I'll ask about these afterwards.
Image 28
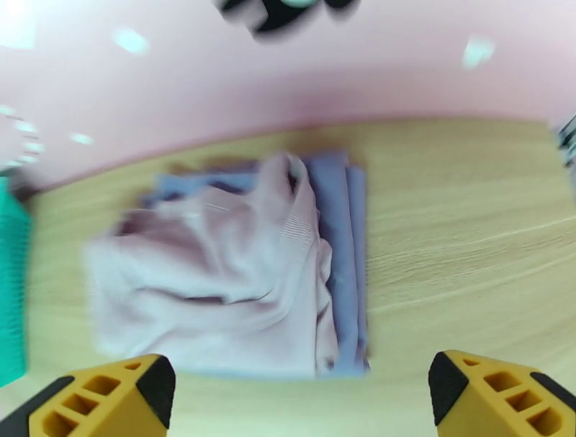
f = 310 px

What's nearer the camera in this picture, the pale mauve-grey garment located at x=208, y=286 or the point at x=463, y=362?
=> The point at x=463, y=362.
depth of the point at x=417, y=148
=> I'd estimate 30.3 cm.
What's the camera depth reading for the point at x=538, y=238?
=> Close to 25.9 cm.
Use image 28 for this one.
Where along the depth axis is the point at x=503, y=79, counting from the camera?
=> Depth: 23.3 cm.
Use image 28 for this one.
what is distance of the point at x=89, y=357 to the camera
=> It's 28.5 cm away.
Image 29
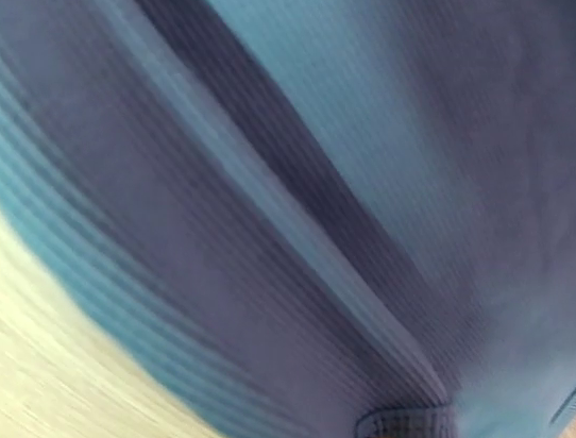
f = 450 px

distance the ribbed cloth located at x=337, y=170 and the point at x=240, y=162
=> It's about 1.9 cm.
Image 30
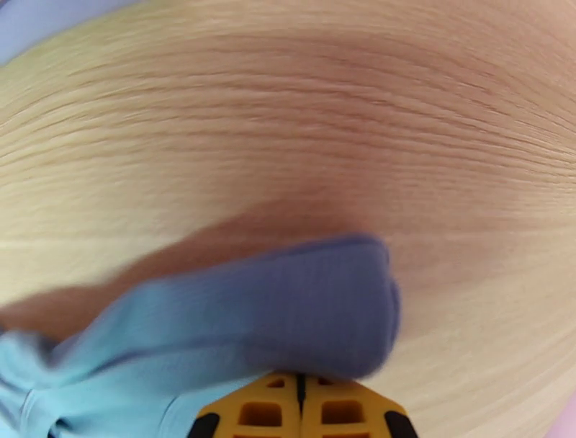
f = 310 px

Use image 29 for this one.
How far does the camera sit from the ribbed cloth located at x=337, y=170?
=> Roughly 8.6 cm from the viewpoint.
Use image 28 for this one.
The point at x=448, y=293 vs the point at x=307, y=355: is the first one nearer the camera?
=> No
